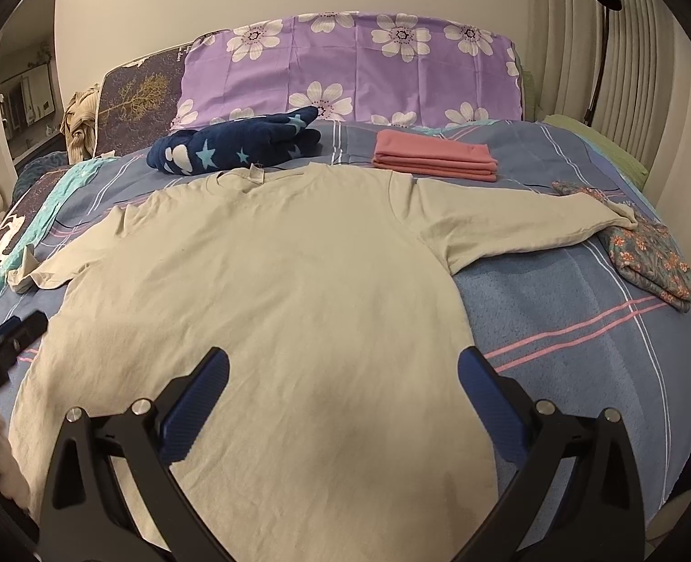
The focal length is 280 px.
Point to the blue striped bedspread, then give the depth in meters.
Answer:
[568, 352], 0.179 meters

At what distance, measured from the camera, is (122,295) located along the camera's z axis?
0.224 m

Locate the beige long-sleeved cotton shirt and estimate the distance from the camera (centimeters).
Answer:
(274,290), 23.6 centimeters

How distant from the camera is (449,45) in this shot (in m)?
0.756

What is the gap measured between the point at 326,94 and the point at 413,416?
3.327 ft

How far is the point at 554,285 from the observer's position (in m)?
0.223

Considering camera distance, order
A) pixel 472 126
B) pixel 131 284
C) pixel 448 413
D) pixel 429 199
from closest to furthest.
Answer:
pixel 448 413 < pixel 131 284 < pixel 429 199 < pixel 472 126

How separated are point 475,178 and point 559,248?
0.176 meters

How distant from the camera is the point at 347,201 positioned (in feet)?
1.076

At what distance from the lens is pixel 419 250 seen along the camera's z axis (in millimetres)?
258

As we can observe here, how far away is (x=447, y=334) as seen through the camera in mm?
202

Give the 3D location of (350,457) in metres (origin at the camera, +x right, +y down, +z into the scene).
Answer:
(0.003, 0.107, 0.145)

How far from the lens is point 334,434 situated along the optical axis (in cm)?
15.5

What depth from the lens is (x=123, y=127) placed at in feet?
2.575

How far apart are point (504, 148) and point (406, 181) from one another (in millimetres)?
442

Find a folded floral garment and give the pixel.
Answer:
(654,257)

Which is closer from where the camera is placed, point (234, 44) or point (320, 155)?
point (320, 155)

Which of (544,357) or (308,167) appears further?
(308,167)

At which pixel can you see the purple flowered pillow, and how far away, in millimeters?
(355, 72), 808 millimeters

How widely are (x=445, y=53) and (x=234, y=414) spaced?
1.241m

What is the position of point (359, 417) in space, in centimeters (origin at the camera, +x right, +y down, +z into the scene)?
(0.9, 8.7, 16.3)
